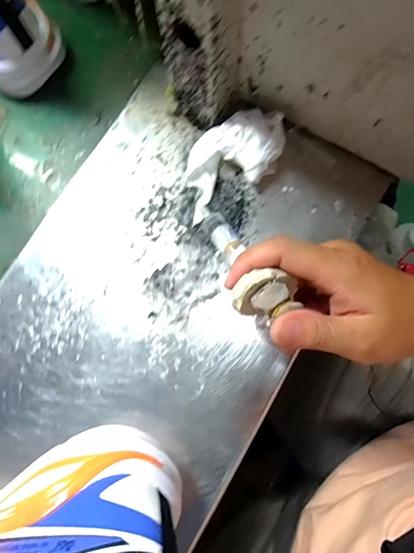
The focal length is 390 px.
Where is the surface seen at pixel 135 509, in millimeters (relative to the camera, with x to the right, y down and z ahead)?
(-38, 124, 206)

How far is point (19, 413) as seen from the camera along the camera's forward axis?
29.5 cm

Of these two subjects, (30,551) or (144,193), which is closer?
(30,551)

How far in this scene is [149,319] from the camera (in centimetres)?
30.8

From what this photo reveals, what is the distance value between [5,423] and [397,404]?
385mm

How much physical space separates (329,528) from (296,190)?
30.5 cm

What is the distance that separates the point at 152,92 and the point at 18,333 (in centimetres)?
23.9

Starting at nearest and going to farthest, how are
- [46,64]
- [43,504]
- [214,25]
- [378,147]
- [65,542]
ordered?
[65,542], [43,504], [214,25], [378,147], [46,64]

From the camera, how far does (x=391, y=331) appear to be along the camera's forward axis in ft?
0.74

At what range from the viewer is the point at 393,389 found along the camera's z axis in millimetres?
428

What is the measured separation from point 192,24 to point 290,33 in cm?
6.7

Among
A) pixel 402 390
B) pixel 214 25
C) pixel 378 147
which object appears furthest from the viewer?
pixel 402 390

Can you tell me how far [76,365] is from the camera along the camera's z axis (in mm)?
301

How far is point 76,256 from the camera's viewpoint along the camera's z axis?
0.32 metres

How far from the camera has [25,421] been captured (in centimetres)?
29.4

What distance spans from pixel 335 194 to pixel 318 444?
299 millimetres

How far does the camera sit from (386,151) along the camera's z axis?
306 millimetres

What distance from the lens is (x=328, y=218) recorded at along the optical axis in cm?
32.6

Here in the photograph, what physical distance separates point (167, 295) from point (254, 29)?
0.20m

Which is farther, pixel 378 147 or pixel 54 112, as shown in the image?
pixel 54 112

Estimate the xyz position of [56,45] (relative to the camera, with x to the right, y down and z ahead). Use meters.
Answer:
(-0.141, -0.216, 0.364)

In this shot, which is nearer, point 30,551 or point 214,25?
point 30,551

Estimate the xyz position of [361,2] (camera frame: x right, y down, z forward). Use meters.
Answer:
(0.085, -0.151, 0.215)
